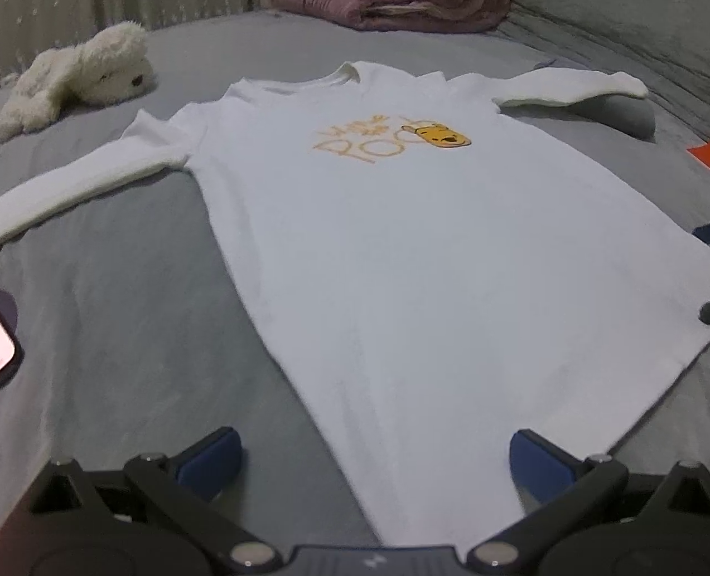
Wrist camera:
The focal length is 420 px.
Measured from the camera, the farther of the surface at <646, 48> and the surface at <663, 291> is the surface at <646, 48>.
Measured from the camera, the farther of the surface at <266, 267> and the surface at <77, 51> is the surface at <77, 51>.
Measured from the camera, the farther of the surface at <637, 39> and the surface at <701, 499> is the surface at <637, 39>.
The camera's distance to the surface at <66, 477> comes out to 70 millimeters.
